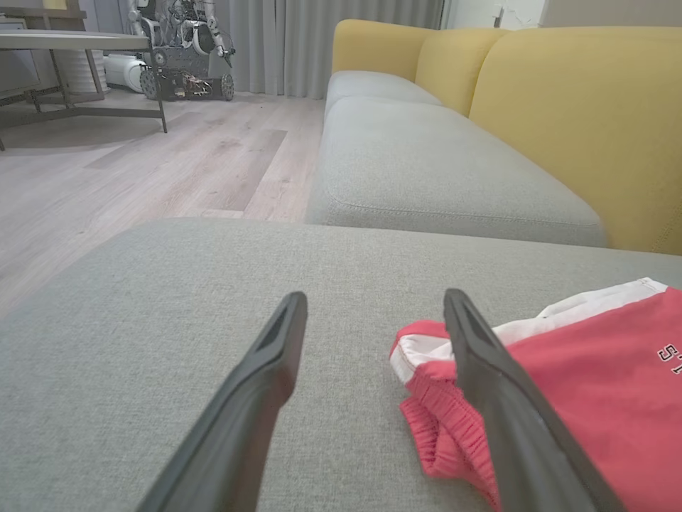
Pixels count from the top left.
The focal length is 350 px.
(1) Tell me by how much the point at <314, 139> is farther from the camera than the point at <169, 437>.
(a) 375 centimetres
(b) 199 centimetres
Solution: (b) 199 centimetres
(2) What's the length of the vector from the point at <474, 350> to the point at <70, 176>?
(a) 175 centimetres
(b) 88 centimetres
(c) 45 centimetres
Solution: (a) 175 centimetres
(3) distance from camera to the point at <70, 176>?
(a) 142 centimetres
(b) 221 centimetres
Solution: (a) 142 centimetres
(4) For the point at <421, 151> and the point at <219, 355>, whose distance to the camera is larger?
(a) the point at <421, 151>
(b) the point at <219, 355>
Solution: (a) the point at <421, 151>
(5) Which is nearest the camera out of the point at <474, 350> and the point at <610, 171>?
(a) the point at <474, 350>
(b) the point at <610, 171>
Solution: (a) the point at <474, 350>
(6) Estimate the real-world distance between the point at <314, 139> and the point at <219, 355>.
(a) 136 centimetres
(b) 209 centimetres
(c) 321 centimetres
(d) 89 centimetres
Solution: (b) 209 centimetres
